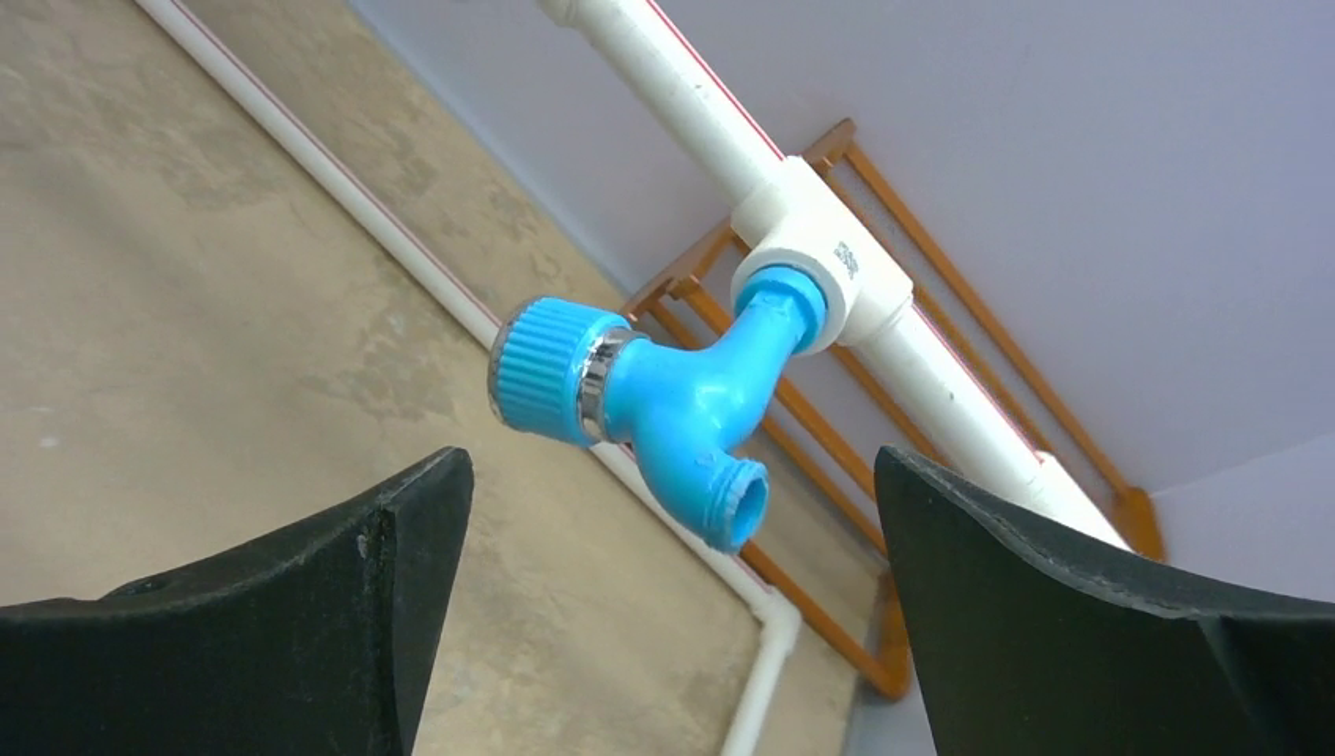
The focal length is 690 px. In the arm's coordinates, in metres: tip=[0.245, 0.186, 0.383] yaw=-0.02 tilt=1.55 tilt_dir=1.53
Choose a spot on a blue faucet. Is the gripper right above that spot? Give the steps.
Blue faucet: at (591, 385)
Going straight down, the gripper lands at: (672, 458)
Error right in the picture ≈ -0.013 m
Error up in the picture ≈ 0.024 m
Picture right, in the arm's axes = (cos(yaw), sin(yaw)) = (cos(-0.02), sin(-0.02)) = (1.000, -0.020)
Picture up, in the arm's axes = (-sin(yaw), cos(yaw)) = (0.020, 1.000)
Move = error right * picture right + error up * picture up = -0.013 * (1.000, -0.020) + 0.024 * (0.020, 1.000) = (-0.013, 0.024) m
Goal = tip + move = (0.245, 0.186) + (-0.013, 0.024) = (0.232, 0.210) m
Distance to move = sqrt((-0.013)^2 + 0.024^2) = 0.027 m
Lined up (within 0.02 m)? 0.027 >= 0.02, so no
